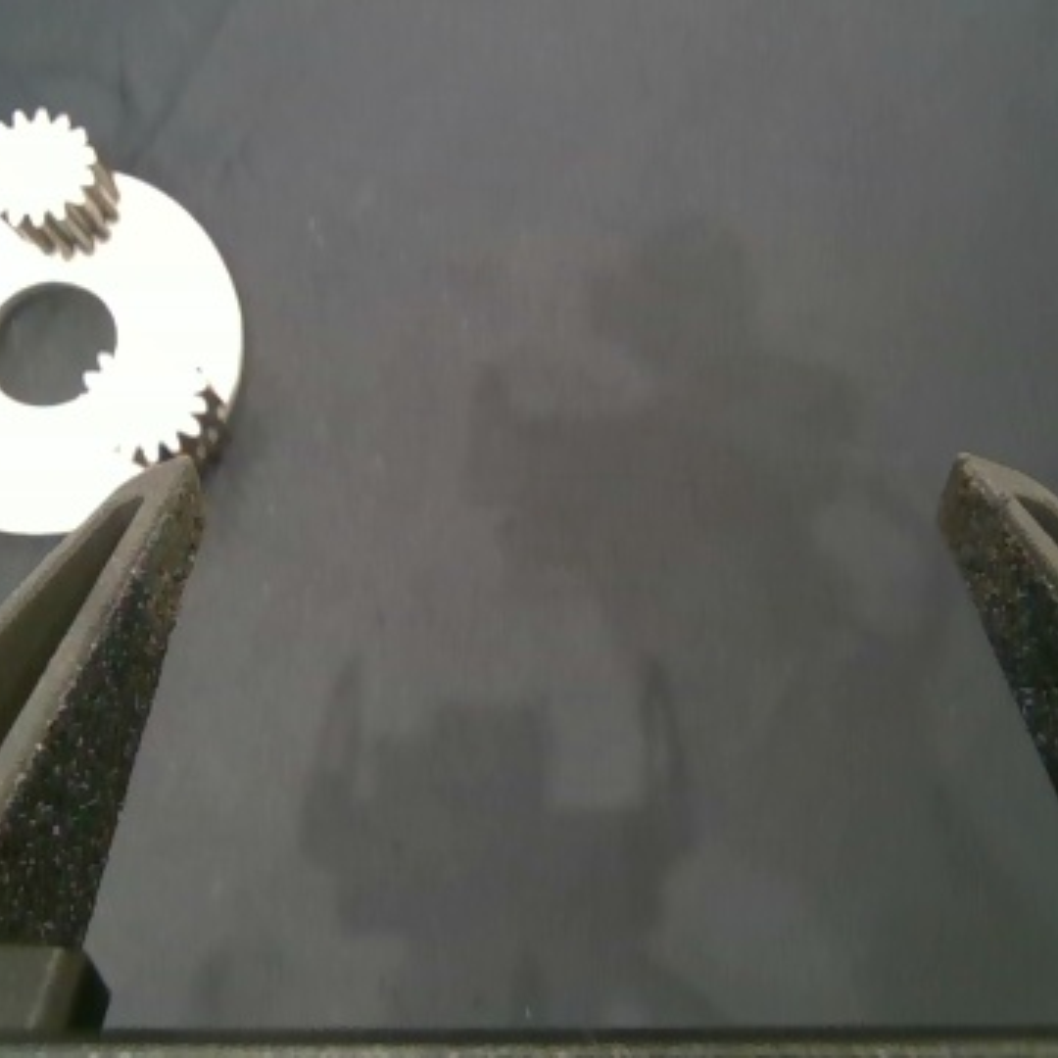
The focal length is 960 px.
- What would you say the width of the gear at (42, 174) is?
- About 3.9 centimetres
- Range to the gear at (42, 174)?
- About 32.7 centimetres
